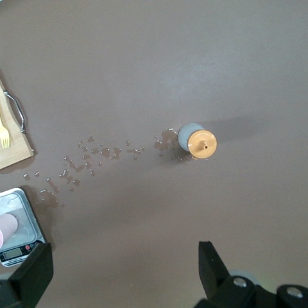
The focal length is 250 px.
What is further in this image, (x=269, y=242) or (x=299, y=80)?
(x=269, y=242)

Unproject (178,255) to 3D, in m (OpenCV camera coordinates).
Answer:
(0.066, 0.274, 0.673)

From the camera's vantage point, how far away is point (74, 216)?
66.7 cm

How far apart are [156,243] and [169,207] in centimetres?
10.8

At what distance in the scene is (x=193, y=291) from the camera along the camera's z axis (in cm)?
68.9

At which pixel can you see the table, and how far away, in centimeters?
(125, 267), 68.5 centimeters

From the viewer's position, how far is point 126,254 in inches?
26.73

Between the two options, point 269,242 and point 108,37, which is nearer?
point 108,37

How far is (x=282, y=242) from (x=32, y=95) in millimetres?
751

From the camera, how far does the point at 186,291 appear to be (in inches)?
27.14

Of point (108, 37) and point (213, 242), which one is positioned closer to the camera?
point (108, 37)

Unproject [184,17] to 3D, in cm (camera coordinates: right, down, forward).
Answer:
(7.1, -32.0, 58.2)

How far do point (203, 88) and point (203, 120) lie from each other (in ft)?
0.25

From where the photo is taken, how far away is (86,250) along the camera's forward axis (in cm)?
68.2

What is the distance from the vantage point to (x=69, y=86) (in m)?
0.62

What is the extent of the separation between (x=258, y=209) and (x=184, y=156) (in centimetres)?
23.4

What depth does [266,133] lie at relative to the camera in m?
0.62

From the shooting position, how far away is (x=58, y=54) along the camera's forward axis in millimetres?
604
